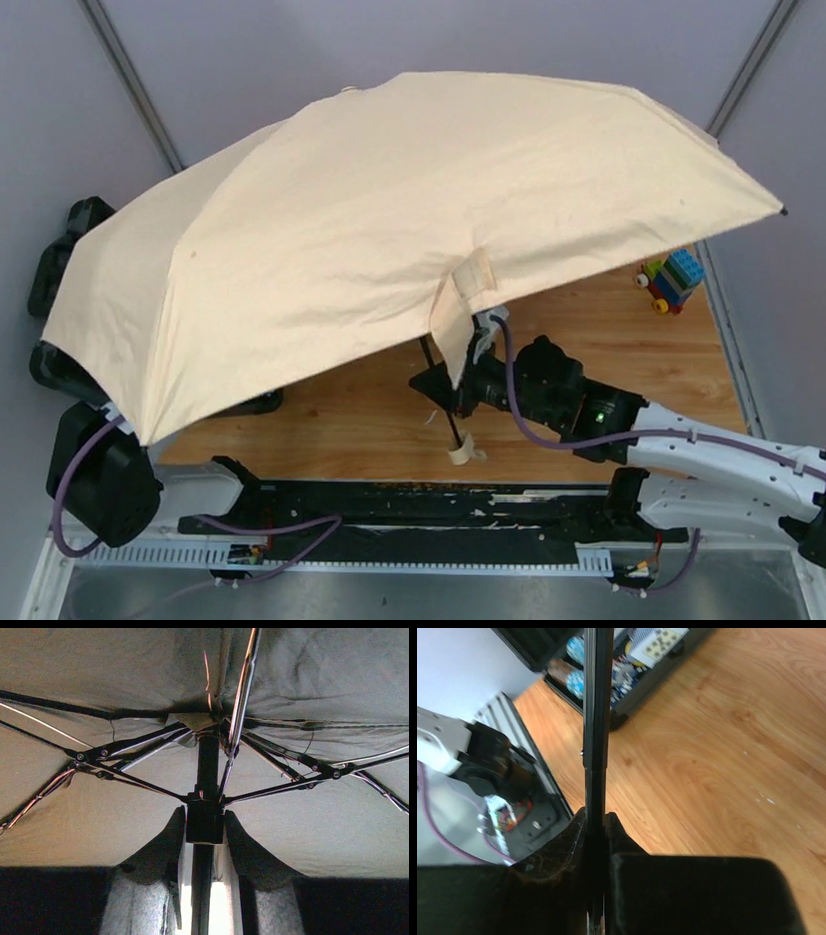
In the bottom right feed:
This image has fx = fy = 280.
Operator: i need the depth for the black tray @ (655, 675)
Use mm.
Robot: 433 mm
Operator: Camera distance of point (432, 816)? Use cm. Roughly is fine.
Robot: 57 cm
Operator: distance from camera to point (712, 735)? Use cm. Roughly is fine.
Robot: 39 cm
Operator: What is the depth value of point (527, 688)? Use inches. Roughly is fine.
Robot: 25 in
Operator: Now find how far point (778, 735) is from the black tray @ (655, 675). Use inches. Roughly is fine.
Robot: 8 in
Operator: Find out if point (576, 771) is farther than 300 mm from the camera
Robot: yes
